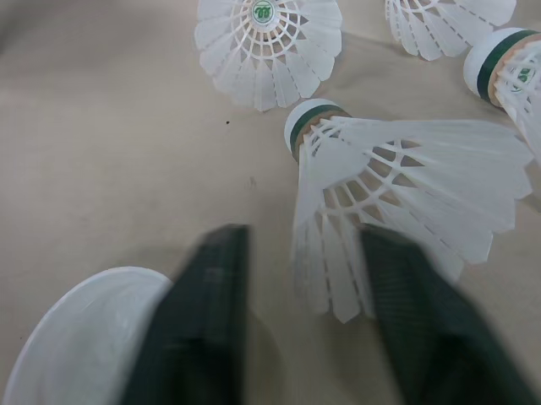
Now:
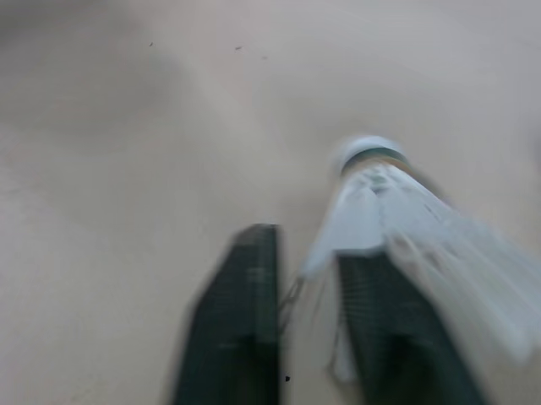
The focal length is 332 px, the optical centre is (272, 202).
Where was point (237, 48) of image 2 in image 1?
out of view
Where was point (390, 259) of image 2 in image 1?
on the gripper
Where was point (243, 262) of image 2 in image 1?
on the gripper
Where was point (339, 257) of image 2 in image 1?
on the gripper
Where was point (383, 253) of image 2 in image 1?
on the gripper
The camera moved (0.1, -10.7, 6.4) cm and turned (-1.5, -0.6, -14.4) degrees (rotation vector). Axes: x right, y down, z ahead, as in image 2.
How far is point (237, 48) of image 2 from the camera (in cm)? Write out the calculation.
Match in image 1: out of view, so can't triangulate
Estimated depth ≈ 17.7 cm
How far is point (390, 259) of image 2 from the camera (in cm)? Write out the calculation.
Match in image 1: it moves with the camera, so can't triangulate
Estimated depth ≈ 7.6 cm
